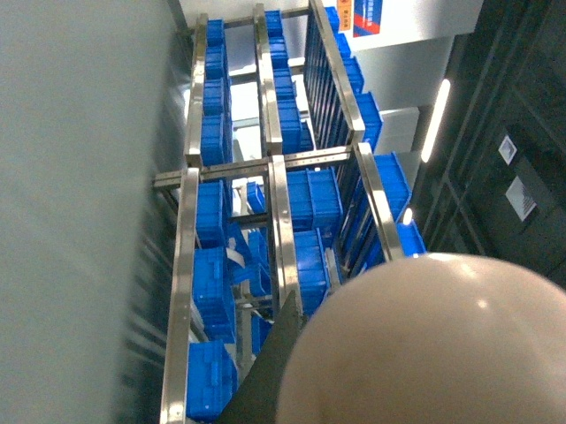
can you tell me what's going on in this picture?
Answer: it's a tilted view of metal racks filled with blue plastic bins, with a flat grey surface on the left and a blurry, rounded pale object close to the camera at the bottom right.
what depth is point (x=477, y=339) at
No need to be exact. Reply in plain English.
Answer: In camera coordinates, point (x=477, y=339) has a depth of 7 centimetres.
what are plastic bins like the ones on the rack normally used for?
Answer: storing and sorting small parts
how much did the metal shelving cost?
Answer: can't tell from the photo
is the point at (x=442, y=345) closer than 10 centimetres to the camera
(yes/no)
Answer: Yes
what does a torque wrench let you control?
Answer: how tightly a bolt is turned
